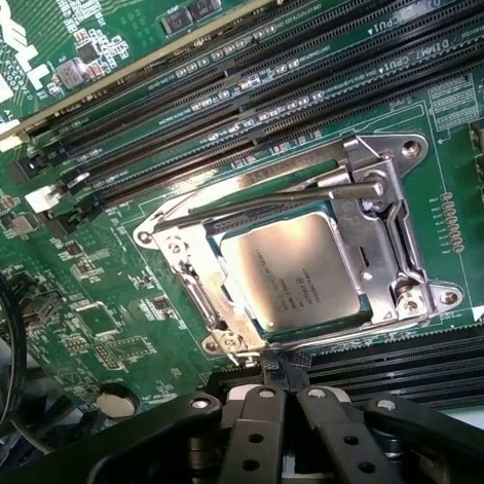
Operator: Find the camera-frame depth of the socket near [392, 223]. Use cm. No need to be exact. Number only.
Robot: 13
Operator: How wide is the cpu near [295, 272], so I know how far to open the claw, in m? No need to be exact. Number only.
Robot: 0.04
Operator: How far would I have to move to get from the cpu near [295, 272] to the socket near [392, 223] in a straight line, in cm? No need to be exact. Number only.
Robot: 4
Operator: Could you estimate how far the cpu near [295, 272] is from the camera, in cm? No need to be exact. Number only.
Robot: 14
